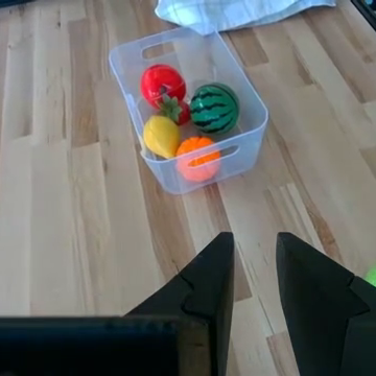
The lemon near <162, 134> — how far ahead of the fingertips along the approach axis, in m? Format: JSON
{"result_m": 0.294}
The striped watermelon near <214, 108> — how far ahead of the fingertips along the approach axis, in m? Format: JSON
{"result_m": 0.310}
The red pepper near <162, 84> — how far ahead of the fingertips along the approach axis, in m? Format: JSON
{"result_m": 0.354}
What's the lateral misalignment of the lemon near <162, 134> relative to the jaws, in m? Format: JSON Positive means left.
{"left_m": 0.090}
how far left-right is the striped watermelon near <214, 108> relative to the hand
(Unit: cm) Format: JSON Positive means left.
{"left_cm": 3.0}
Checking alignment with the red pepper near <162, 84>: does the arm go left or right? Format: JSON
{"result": "left"}
